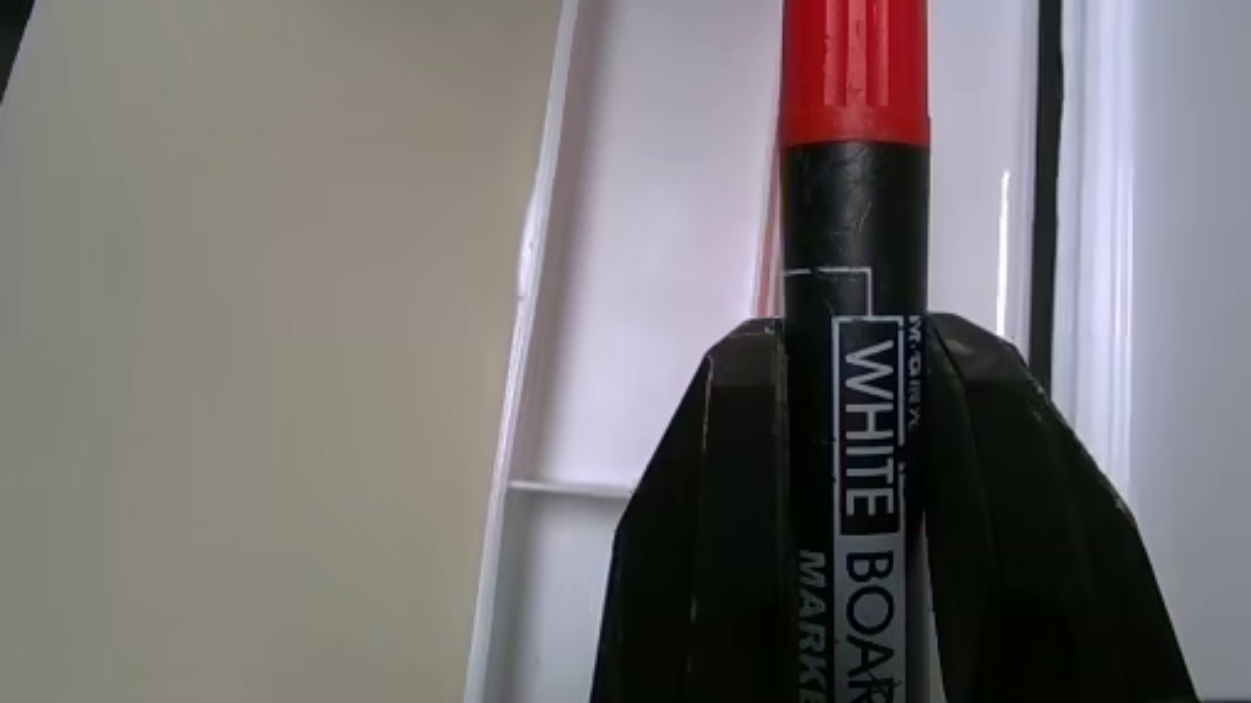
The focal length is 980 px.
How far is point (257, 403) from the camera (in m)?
0.15
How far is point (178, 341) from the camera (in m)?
0.15
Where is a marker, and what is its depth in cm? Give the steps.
Position in the image: (852, 104)
Endpoints: (785, 312), (924, 312)
Apparent span = 924 - 785 = 139 px
True span ≈ 1.6 cm
Depth = focal length × true span / apparent span = 980 × 1.6 / 139 = 11.3 cm
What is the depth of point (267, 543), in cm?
14.6
